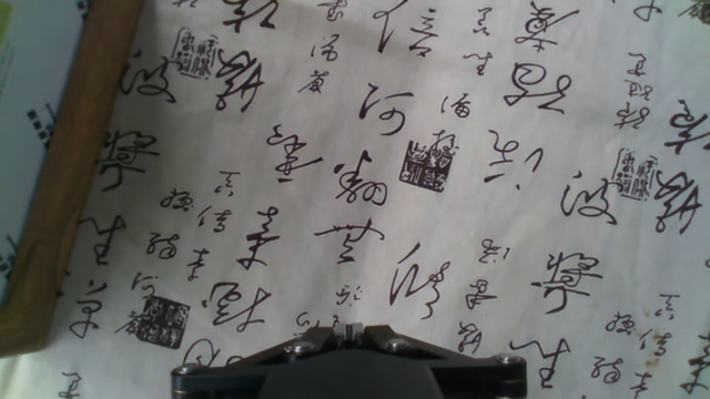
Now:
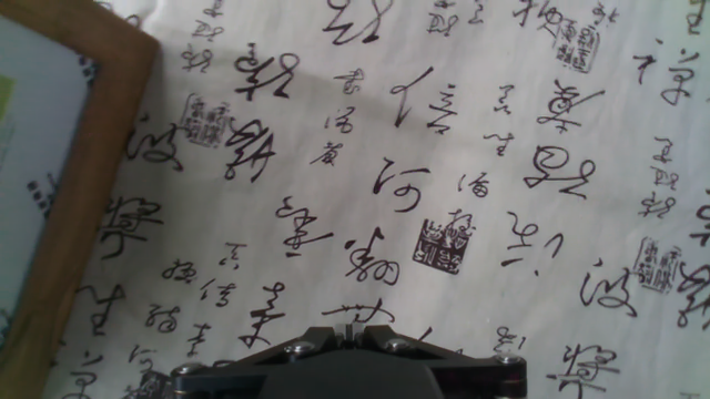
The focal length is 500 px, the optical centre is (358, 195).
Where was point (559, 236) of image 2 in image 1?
[539, 151]
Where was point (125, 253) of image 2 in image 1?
[124, 184]
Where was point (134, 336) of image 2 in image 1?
[136, 264]
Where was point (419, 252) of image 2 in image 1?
[406, 172]
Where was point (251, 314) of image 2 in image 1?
[247, 238]
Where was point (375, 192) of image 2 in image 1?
[361, 117]
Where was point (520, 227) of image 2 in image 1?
[501, 144]
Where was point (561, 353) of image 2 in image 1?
[545, 261]
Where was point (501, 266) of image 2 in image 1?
[484, 182]
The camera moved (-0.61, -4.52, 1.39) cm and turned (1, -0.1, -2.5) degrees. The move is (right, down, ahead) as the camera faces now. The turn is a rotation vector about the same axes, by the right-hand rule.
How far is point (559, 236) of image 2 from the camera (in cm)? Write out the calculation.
Same point in image 1: (539, 151)
Lens distortion: small
Corrected for the turn = (539, 151) rotated by (-1, 0.1, 2.5) degrees = (541, 168)
Disparity in y = 168 - 236 = -68 px
Pixels from centre = 168 - 195 = -27 px
Depth = (focal length · move down - pixels from centre · move ahead) / disparity = (500 · (-4.52) - (-27) · 1.39) / (-68) = (-2260 - (-37.53)) / (-68) = -2222.47 / (-68) = 32.7 cm
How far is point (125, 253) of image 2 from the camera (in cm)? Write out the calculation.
Same point in image 1: (124, 184)
Lens distortion: small
Corrected for the turn = (124, 184) rotated by (-1, 0.1, 2.5) degrees = (126, 183)
Disparity in y = 183 - 253 = -70 px
Pixels from centre = 183 - 195 = -12 px
Depth = (focal length · move down - pixels from centre · move ahead) / disparity = (500 · (-4.52) - (-12) · 1.39) / (-70) = (-2260 - (-16.68)) / (-70) = -2243.32 / (-70) = 32.0 cm
